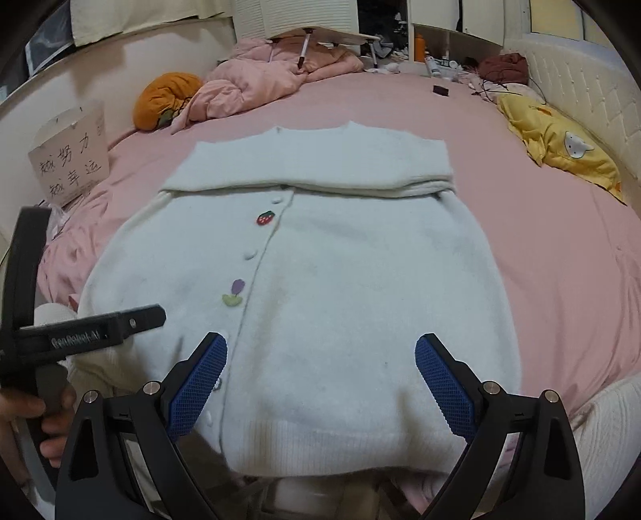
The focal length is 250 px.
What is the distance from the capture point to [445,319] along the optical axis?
0.588 feet

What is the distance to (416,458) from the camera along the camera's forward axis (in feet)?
0.387

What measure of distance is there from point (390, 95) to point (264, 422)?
919 mm

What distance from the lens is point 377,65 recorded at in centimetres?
111.1

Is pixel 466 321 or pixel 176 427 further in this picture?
pixel 466 321

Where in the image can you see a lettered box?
[72, 160]

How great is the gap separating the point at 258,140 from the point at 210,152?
101mm

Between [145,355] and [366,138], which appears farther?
[366,138]

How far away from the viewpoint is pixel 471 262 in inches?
8.04

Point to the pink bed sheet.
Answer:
[561,248]

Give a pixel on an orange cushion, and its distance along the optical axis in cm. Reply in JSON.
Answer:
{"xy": [164, 100], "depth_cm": 65.3}

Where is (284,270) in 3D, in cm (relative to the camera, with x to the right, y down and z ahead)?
(-3.2, 0.2, 22.7)

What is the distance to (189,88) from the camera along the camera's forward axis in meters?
0.692

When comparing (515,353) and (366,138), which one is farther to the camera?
(366,138)

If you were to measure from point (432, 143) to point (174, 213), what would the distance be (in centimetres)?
43.5

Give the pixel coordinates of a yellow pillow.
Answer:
(561,140)

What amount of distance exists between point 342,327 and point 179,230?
0.800 ft

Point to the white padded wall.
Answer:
(581, 92)

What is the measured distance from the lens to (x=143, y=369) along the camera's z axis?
177 mm

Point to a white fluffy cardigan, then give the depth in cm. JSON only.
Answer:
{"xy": [341, 280], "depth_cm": 21.6}

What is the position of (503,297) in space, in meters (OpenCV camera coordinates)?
(0.162, 0.025, 0.172)

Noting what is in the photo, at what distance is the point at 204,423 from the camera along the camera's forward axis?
147mm

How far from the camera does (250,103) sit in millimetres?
643
